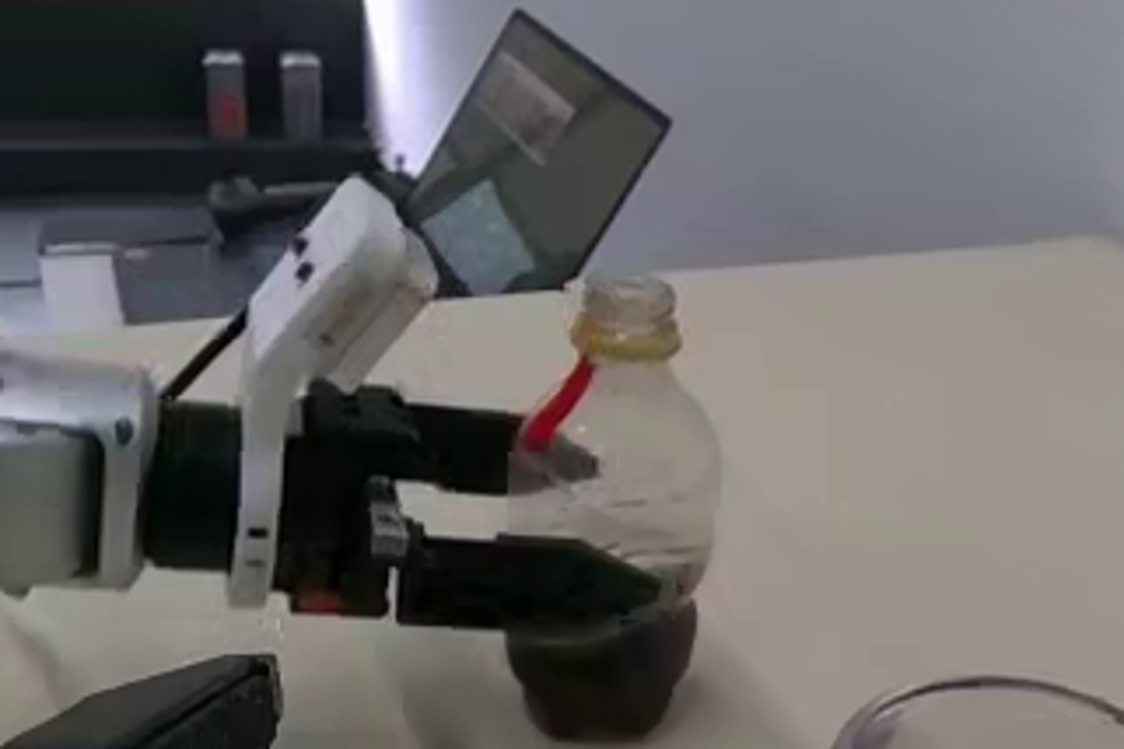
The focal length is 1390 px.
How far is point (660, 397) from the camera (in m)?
0.40
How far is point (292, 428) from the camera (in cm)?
36.2
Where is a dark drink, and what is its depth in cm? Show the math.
Location: (593, 684)
Edges: (525, 693), (688, 666)
Span in the image = √((688 − 525)² + (693 − 666)²) = 165 px
Real span ≈ 5.2 cm
Distance = focal length × real span / span in the image = 1390 × 5.2 / 165 = 43.8 cm
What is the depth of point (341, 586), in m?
0.38
